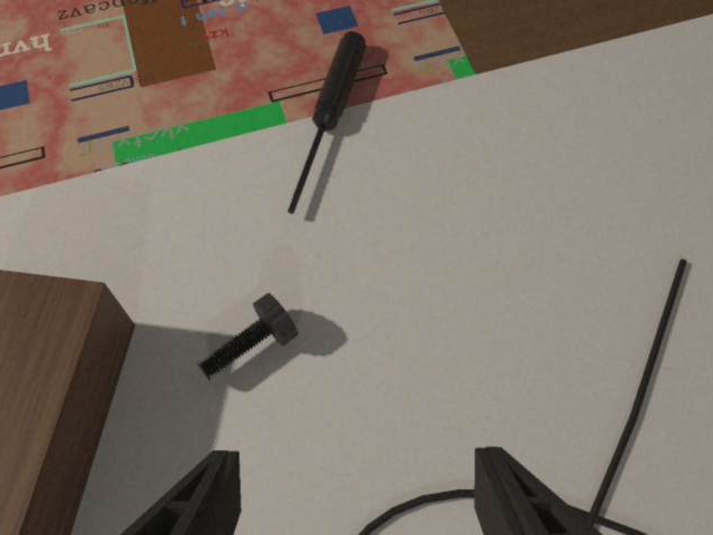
Give me the depth of the screwdriver @ [332, 98]. (in cm)
=> approx. 38.7 centimetres
I want to know how far the screwdriver @ [332, 98] is from the block @ [9, 409]. (in cm)
=> approx. 21.8 centimetres
Let me check the distance from pixel [568, 312] to the bolt @ [253, 336]. (in cm)
=> approx. 14.8 centimetres
I want to know how far the bolt @ [253, 336] is from the camera. (in cm)
=> approx. 32.1 centimetres
What's the length of the vector from pixel [96, 361] to pixel [10, 79]? (in cm)
=> approx. 20.7 centimetres
